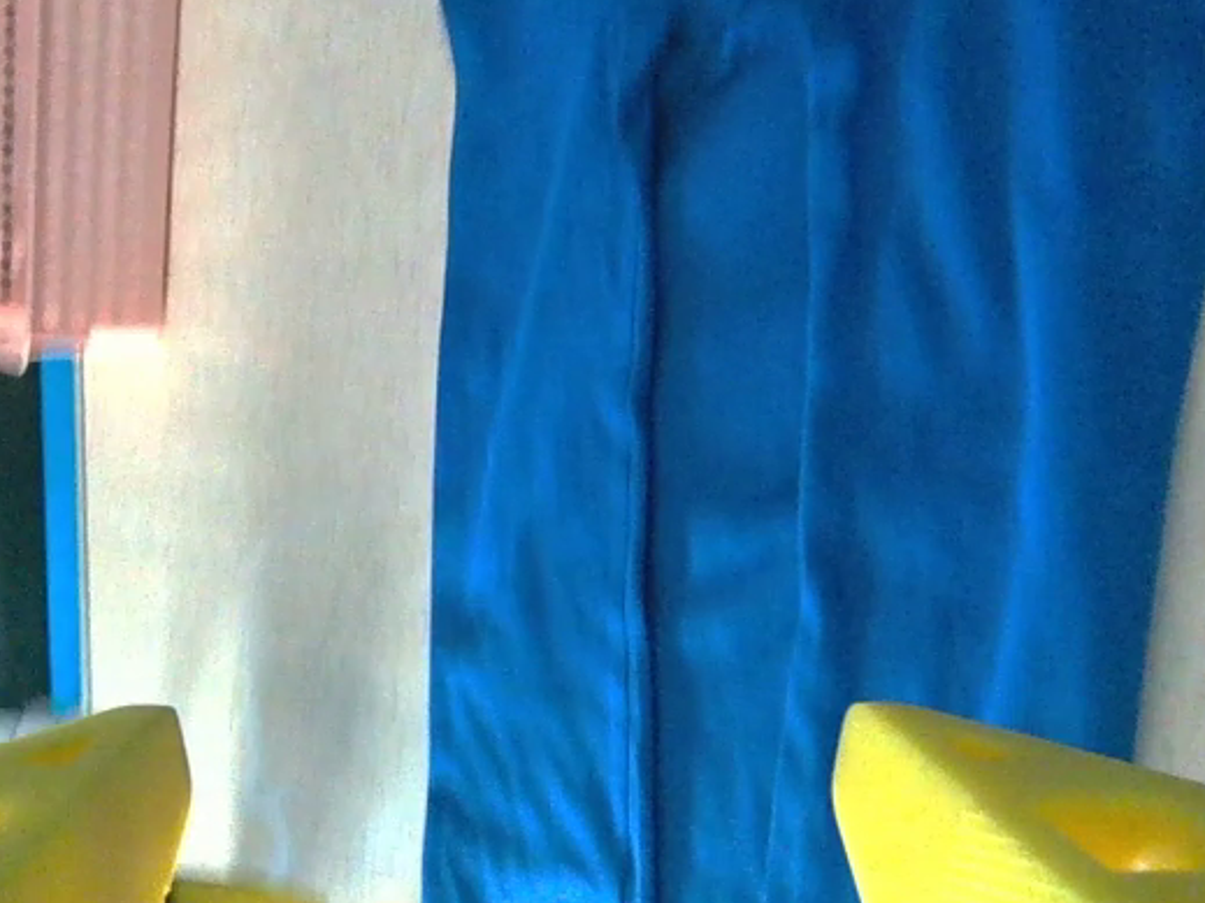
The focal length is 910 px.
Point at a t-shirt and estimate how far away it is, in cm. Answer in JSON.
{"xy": [818, 377], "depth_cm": 26.8}
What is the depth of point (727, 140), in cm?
28.7
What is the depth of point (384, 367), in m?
0.417
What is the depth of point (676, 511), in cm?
30.5
